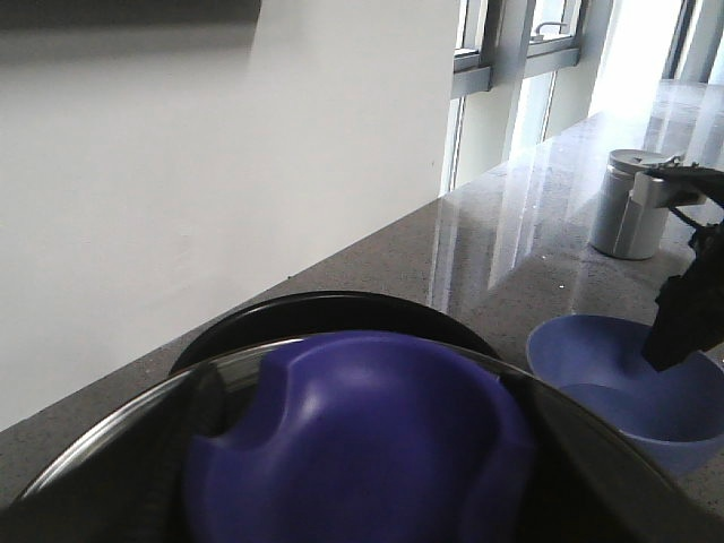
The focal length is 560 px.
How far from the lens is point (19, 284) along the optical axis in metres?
0.39

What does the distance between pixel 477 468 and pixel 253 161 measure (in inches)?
18.81

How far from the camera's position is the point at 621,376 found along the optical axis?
47.4 cm

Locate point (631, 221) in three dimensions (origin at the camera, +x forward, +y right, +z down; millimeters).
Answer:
(689, 330, -34)

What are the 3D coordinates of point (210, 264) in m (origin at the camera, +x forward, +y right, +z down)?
(0.529, -0.144, 0.015)

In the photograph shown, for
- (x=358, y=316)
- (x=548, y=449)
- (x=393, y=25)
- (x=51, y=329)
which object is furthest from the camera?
(x=393, y=25)

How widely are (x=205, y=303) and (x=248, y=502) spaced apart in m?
0.48

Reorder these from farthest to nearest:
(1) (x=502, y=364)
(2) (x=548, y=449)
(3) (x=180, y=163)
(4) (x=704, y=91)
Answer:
(4) (x=704, y=91) → (3) (x=180, y=163) → (1) (x=502, y=364) → (2) (x=548, y=449)

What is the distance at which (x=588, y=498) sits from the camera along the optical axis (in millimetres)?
68

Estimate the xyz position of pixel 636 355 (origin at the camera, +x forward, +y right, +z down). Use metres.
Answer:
(0.470, 0.228, 0.090)

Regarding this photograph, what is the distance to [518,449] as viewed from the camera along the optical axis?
0.08 meters

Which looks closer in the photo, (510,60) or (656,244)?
(656,244)

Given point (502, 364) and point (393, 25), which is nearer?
point (502, 364)

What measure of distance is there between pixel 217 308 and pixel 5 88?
0.27 meters

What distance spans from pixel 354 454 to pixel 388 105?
637 millimetres

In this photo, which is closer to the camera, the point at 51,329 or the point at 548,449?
the point at 548,449

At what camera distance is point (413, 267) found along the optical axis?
2.197 feet

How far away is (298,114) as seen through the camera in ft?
1.85

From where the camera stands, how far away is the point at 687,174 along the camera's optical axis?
1.435 ft

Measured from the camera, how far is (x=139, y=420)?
0.09 m

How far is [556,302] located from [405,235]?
21.5cm

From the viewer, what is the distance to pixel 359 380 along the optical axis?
3.92 inches
